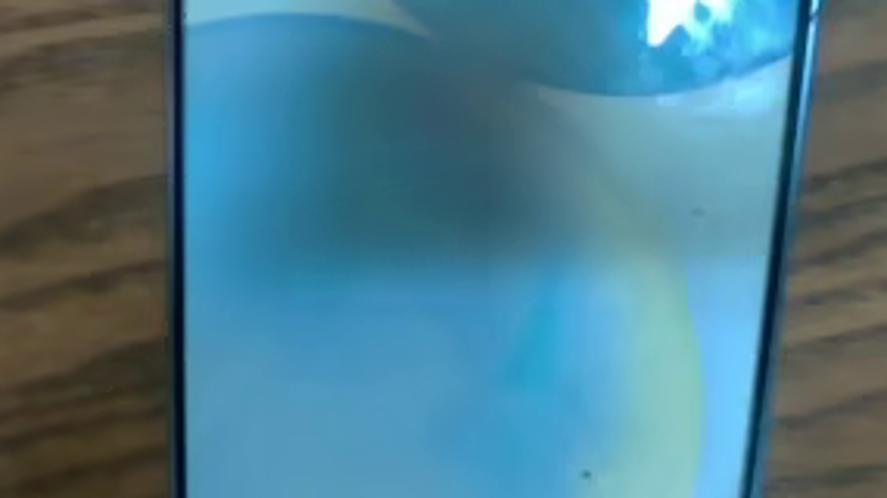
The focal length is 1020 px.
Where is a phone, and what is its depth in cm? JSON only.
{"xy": [493, 66], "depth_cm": 11.8}
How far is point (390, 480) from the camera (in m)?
0.130
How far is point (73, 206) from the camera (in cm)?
13.1
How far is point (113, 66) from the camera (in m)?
0.128
